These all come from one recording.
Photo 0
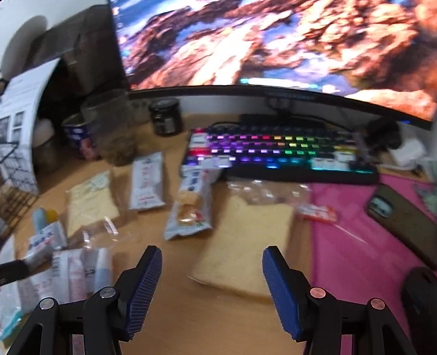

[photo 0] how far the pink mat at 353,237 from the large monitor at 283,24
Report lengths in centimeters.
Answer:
Around 28.6 centimetres, point to point.
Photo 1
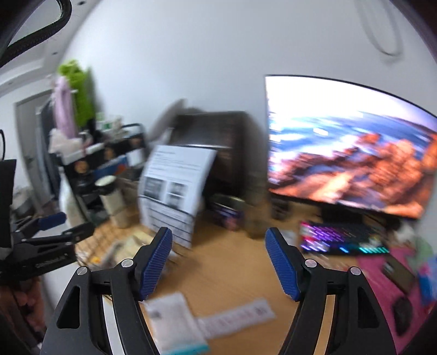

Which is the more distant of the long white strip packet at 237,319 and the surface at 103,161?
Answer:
The surface at 103,161.
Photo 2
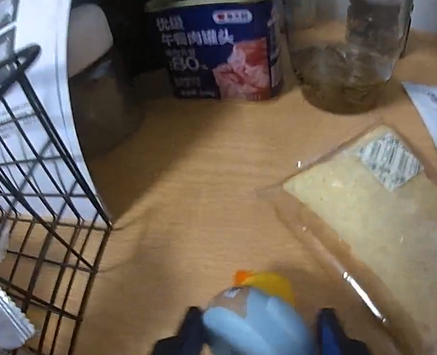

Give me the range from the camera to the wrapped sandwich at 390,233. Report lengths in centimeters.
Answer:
Maybe 11.7 centimetres.
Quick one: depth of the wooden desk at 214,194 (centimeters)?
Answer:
Roughly 17.6 centimetres from the viewpoint.
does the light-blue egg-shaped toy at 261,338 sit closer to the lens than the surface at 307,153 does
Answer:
yes
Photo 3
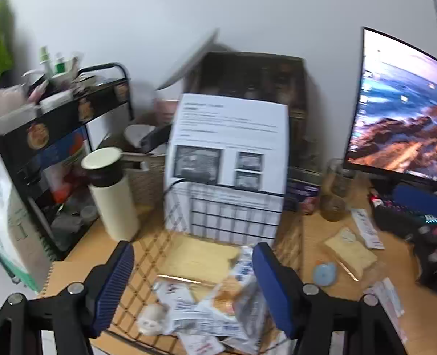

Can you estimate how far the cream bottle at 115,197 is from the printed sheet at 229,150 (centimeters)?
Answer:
About 21.6 centimetres, straight-line.
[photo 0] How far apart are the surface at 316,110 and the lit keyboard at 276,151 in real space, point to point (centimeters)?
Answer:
21.8 centimetres
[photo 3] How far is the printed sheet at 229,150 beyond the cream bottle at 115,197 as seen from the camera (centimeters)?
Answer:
The printed sheet at 229,150 sits 6.1 centimetres further back.
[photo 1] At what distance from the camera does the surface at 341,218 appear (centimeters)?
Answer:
45.7 centimetres from the camera.
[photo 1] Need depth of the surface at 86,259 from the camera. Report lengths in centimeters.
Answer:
About 37.4 centimetres from the camera.
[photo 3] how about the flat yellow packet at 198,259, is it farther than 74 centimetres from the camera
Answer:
no
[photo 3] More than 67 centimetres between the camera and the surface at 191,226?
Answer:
no
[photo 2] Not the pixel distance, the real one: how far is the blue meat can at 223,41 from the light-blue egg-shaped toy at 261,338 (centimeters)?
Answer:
Somewhere around 18.0 centimetres.
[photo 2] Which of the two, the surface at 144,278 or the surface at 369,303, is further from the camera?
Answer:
It's the surface at 144,278.
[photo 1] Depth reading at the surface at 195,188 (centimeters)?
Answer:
About 44.0 centimetres.
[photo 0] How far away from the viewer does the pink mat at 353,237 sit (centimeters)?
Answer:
Looks like 22.1 centimetres.
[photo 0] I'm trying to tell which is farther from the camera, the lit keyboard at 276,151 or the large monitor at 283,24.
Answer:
The lit keyboard is the farther one.
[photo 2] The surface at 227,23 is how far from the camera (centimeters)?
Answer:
The camera is 17.7 centimetres from the surface at 227,23.
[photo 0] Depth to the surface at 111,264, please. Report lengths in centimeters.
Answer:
Maybe 20.6 centimetres.
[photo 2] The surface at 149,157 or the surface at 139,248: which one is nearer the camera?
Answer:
It looks like the surface at 139,248 is nearer.
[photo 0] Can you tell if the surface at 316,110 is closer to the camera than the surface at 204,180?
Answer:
no
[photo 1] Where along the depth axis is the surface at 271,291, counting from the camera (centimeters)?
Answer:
Somewhere near 29.9 centimetres.
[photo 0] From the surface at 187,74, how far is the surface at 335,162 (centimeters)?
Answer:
About 26.1 centimetres apart.
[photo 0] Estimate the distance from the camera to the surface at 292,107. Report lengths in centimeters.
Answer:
It's 43.2 centimetres away.
